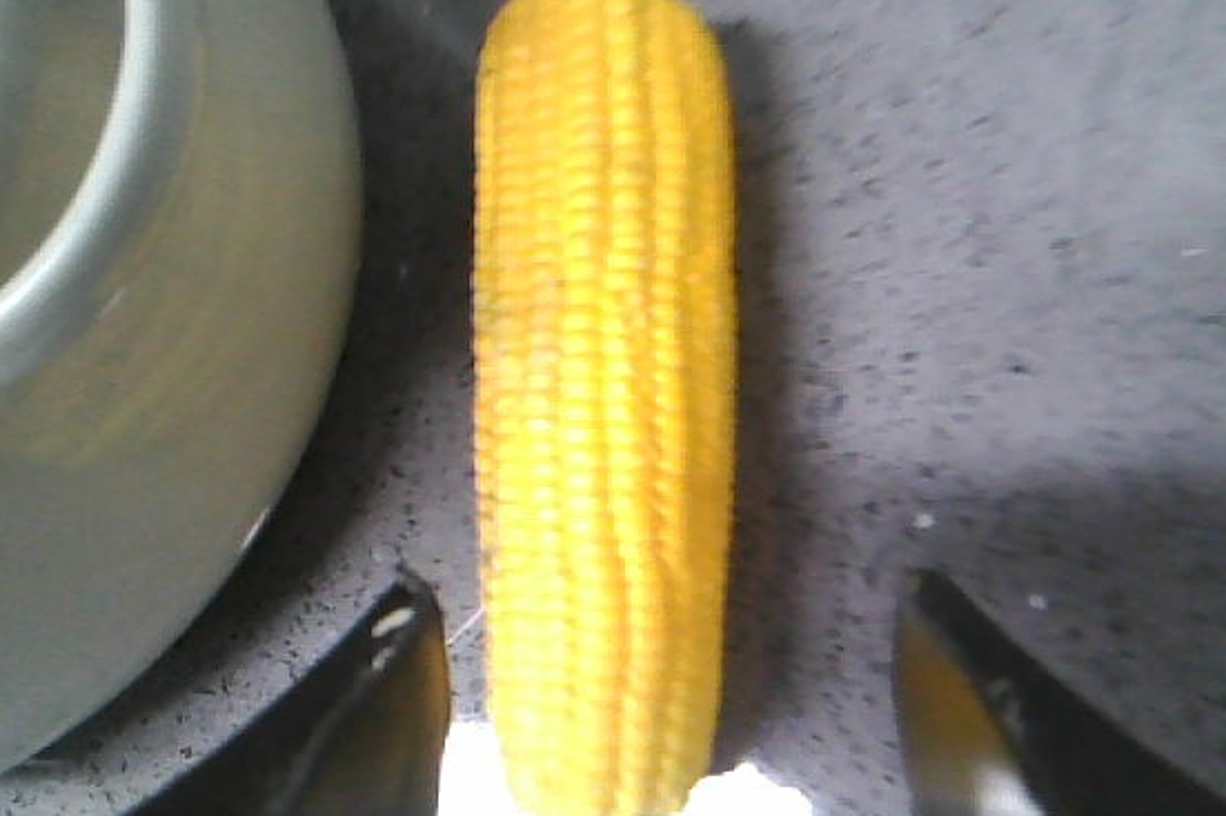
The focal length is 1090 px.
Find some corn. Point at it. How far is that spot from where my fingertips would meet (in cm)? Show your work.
Where the fingertips would meet: pixel (671, 652), depth ≈ 11.7 cm
Corn: pixel (604, 281), depth ≈ 18.8 cm
Ahead = object depth − fingertip depth = 18.8 − 11.7 = 7.1 cm
Right of the fingertips ≈ -1.1 cm
Down from the fingertips ≈ -4.5 cm
Total distance = √(ahead² + right² + down²) = √(7.1² + (-1.1)² + (-4.5)²) = 8.5 cm
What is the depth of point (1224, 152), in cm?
21.2
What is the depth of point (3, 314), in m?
0.12
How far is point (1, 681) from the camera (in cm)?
18.4
